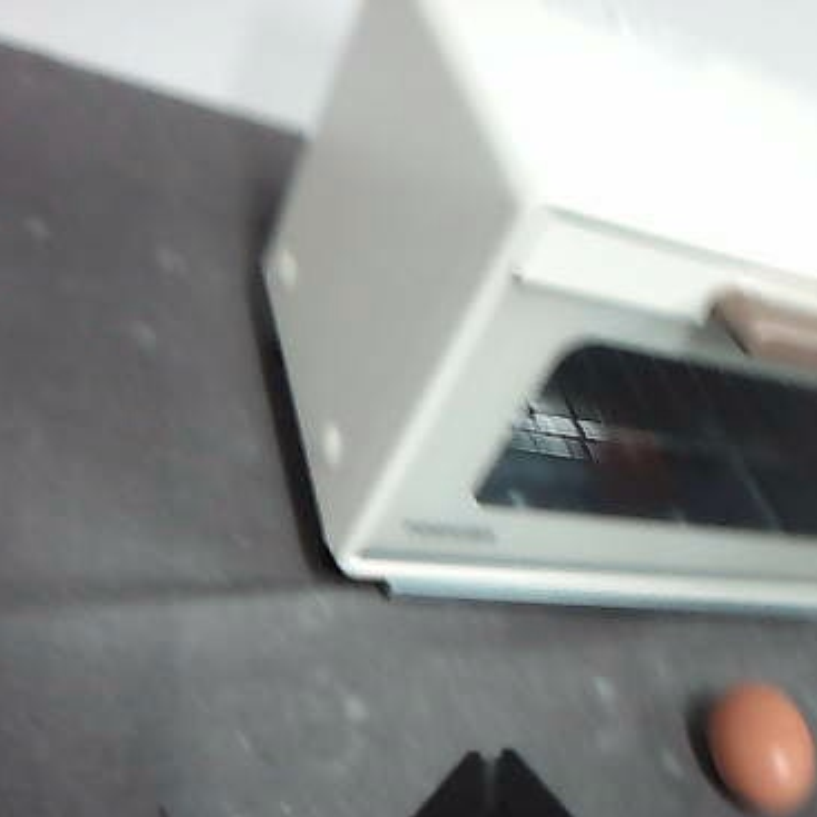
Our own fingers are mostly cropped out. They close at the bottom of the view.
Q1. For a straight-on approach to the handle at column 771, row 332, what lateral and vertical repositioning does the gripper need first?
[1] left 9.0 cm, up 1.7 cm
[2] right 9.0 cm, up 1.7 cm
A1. 2

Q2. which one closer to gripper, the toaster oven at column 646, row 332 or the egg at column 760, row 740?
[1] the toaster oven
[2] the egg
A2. 1

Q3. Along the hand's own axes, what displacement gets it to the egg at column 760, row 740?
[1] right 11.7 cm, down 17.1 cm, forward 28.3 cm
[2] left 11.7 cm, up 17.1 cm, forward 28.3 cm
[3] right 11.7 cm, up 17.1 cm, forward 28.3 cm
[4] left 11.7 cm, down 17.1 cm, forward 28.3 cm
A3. 1

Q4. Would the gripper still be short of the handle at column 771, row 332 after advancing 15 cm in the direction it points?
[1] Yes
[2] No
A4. 1

